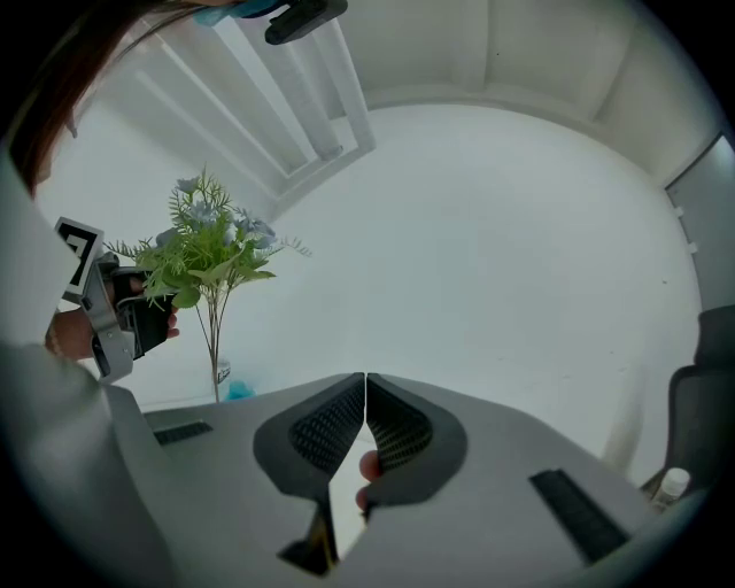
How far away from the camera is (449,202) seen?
57.9 centimetres

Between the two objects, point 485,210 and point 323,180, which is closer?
point 485,210

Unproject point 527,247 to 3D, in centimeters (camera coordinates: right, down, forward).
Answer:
(55.5, -15.1, 46.9)

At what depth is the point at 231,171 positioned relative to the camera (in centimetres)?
55.5

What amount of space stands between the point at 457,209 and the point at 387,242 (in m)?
0.29

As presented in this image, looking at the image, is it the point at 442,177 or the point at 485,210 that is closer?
the point at 485,210

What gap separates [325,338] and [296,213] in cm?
61.2

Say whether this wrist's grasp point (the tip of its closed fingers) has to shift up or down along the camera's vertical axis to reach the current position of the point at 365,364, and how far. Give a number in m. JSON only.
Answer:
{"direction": "down", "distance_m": 0.184}

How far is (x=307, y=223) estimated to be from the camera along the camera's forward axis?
0.74 meters

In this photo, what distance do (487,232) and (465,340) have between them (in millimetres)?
377

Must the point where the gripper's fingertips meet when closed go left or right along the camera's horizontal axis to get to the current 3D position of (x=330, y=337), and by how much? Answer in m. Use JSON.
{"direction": "left", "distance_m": 0.126}

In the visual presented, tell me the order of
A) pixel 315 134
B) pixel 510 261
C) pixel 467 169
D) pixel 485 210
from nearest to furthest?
1. pixel 510 261
2. pixel 485 210
3. pixel 467 169
4. pixel 315 134

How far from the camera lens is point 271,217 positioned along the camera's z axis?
32.31 inches

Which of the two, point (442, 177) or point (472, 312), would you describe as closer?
point (472, 312)

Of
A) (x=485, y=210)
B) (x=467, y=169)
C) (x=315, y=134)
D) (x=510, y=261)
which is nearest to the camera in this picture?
(x=510, y=261)

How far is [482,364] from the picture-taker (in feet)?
1.44

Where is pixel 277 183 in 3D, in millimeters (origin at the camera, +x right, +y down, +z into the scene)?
(-520, -614, 829)

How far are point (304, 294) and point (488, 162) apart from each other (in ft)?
3.22

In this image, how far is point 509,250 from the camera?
19.13 inches

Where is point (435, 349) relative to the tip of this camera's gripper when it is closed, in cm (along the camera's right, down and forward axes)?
(20.9, 12.5, 38.0)

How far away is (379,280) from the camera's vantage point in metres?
0.58

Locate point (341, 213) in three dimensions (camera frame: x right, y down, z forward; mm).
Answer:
(-114, -330, 696)

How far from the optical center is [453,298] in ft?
1.66

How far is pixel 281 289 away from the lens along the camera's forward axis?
2.246ft

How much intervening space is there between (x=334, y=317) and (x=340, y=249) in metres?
0.26

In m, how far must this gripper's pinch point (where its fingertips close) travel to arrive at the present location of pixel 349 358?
0.48

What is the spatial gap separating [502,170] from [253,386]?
1444 mm
